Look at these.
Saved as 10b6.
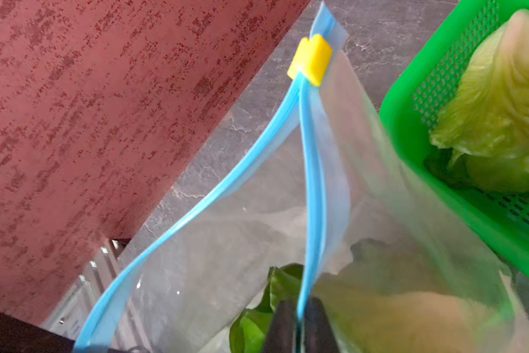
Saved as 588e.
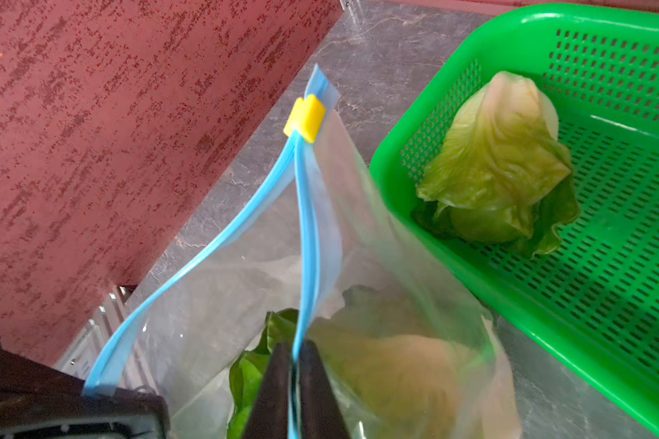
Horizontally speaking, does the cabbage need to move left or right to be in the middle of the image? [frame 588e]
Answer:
Left.
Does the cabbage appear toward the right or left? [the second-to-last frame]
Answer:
Right.
